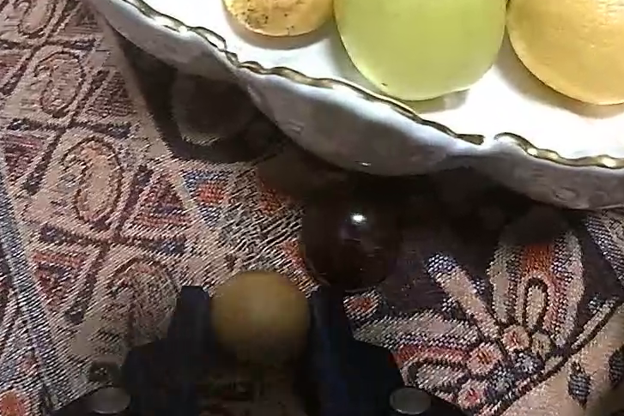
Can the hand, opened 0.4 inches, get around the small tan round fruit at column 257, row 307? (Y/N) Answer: N.
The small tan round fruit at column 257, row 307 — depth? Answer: Roughly 4.4 inches.
